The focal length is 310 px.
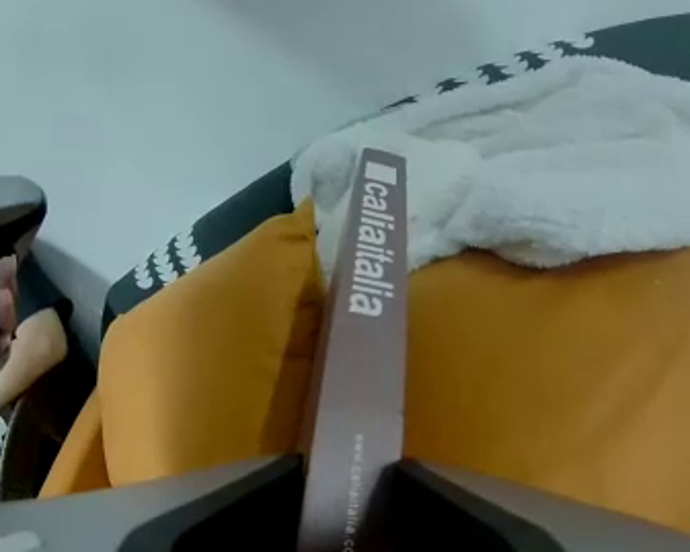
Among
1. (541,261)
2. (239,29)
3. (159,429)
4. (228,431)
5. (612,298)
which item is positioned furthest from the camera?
(239,29)

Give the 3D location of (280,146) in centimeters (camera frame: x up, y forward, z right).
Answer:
(21.1, 48.8, -10.5)

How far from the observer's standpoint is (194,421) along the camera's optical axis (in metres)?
0.28

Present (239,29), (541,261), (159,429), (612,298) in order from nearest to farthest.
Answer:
(612,298) < (541,261) < (159,429) < (239,29)

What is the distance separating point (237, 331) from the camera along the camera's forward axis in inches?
11.67

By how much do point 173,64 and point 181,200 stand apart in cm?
23.1

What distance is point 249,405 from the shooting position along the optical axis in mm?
265

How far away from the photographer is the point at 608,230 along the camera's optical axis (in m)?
0.18

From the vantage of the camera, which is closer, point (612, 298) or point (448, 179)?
point (612, 298)

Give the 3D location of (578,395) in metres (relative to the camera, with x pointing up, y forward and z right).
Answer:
(-0.071, 0.156, 0.145)

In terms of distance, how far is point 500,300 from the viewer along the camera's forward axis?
0.752 ft

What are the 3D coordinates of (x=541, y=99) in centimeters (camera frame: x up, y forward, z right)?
(20.9, 30.3, 22.3)

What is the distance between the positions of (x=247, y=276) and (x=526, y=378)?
26.8 centimetres

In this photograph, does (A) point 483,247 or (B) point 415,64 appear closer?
(A) point 483,247

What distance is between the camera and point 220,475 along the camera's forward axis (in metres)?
0.08

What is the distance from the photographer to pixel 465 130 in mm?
342

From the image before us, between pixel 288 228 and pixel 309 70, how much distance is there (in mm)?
277

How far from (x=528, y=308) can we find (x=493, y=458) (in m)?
0.11

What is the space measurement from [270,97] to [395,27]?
0.21 metres

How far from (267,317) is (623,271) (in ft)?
0.99

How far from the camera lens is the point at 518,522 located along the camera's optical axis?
2.15 inches

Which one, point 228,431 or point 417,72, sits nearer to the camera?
point 228,431

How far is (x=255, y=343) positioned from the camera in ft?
0.94
